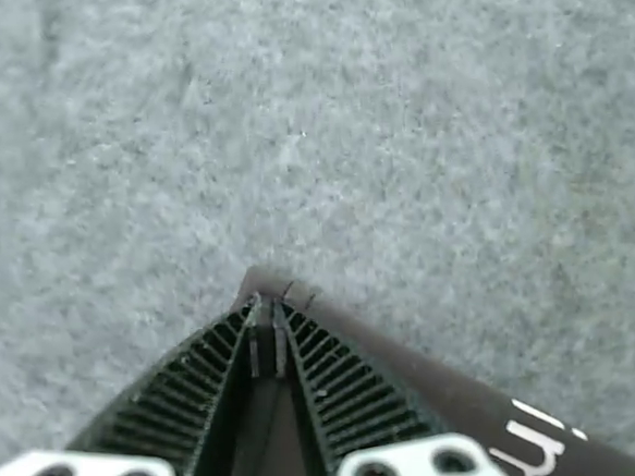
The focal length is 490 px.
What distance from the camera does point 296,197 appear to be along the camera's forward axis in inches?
5.06

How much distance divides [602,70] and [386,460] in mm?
117

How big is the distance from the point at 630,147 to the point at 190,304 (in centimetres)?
12.1

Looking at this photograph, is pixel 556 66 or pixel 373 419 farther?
pixel 556 66

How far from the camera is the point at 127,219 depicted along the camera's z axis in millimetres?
126

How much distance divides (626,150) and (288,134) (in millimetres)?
88

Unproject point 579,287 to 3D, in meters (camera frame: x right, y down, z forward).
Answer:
(0.066, 0.012, 0.129)

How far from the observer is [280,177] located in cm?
12.9

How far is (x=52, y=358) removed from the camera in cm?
12.4

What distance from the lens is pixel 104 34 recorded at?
0.13 meters

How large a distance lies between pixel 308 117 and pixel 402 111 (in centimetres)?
2.5

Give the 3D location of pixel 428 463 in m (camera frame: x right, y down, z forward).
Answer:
(0.016, 0.033, 0.074)

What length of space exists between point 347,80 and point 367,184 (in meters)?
0.03

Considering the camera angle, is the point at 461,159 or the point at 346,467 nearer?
the point at 346,467

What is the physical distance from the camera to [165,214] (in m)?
0.13

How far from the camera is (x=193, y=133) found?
0.422 ft

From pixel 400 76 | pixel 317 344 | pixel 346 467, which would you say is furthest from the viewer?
pixel 400 76

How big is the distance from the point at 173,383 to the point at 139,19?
0.313 feet

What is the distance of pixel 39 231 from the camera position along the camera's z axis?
0.412 ft

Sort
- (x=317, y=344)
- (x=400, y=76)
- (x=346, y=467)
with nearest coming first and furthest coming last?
(x=346, y=467) < (x=317, y=344) < (x=400, y=76)

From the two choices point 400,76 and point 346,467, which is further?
point 400,76

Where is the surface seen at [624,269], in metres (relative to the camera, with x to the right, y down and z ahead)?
(0.078, 0.008, 0.130)

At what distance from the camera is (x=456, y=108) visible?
131mm
